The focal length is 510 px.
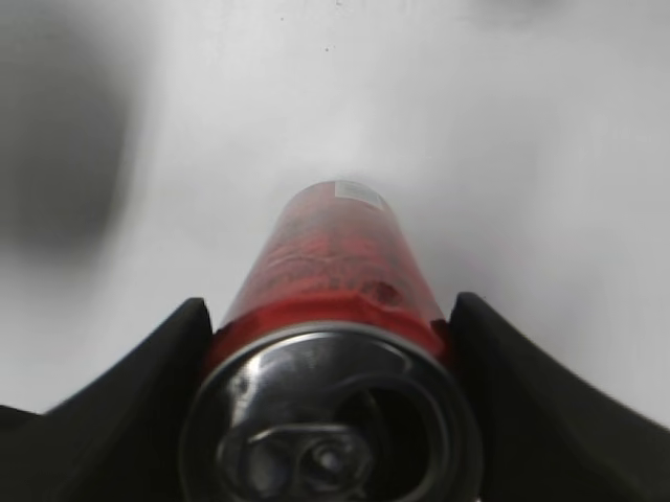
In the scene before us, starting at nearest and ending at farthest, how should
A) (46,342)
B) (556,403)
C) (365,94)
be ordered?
(556,403), (365,94), (46,342)

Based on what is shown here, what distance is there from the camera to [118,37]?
233 millimetres

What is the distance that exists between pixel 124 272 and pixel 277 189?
9.0 cm

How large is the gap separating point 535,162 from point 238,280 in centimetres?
15.7

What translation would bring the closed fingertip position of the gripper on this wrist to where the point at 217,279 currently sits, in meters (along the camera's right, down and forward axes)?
(-0.060, -0.001, 0.142)

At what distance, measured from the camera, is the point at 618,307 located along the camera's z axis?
0.869 ft

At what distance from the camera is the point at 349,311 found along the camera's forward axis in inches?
3.50

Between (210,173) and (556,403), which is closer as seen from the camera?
(556,403)

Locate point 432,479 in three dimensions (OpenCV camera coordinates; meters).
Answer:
(0.017, 0.043, 0.090)

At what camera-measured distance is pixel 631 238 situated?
0.26 metres

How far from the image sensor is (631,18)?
22.8 centimetres

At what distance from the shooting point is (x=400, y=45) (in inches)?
9.15

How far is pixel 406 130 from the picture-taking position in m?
0.24

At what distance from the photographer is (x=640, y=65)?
23.4 cm

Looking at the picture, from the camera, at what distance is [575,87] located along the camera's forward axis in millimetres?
237

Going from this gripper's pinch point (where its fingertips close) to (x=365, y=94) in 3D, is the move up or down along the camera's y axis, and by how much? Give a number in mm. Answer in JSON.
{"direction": "up", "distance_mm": 89}

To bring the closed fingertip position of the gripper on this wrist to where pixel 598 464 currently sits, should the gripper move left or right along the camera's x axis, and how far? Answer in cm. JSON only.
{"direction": "right", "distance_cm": 3.2}

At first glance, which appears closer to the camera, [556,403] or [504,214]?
[556,403]

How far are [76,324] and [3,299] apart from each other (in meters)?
0.04

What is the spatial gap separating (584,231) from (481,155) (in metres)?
0.07

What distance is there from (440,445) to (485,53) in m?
0.19

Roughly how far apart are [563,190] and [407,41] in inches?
4.07

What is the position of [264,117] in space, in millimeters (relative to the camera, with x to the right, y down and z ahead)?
(-34, -54, 242)

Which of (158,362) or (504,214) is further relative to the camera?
(504,214)

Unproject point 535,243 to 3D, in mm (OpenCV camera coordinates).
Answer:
(98, 6, 256)

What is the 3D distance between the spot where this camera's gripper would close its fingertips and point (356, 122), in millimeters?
144

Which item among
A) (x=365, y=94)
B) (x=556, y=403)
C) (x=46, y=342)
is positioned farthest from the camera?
(x=46, y=342)
